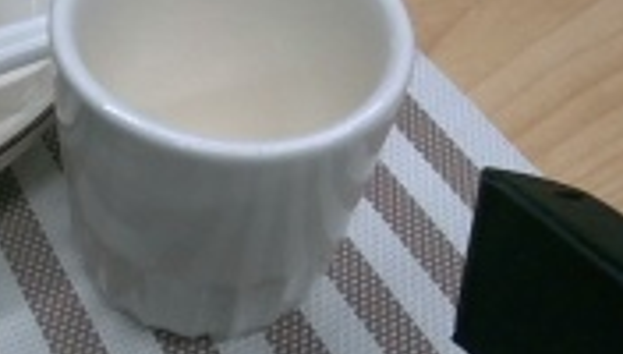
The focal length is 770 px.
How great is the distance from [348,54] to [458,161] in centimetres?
7.6

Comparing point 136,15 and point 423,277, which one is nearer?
point 136,15

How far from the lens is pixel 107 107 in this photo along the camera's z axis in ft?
0.39

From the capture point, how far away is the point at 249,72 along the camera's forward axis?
172 mm

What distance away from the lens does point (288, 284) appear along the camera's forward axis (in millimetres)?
161

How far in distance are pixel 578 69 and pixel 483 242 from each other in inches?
6.46

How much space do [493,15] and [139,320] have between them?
0.521ft

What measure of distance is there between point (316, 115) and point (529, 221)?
0.245 feet

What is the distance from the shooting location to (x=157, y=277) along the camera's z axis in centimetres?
15.0

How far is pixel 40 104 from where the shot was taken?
179 millimetres

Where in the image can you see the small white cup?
(224,122)

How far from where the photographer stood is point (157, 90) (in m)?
0.17

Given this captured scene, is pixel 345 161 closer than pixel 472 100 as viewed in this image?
Yes

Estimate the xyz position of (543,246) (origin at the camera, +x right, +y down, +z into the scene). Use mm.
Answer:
(27, 9, 98)

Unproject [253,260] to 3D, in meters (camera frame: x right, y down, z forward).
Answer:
(-0.011, 0.016, 0.144)

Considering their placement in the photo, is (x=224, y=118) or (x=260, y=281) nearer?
(x=260, y=281)

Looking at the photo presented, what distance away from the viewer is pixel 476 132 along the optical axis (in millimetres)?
231

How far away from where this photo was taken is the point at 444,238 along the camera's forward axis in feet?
0.67
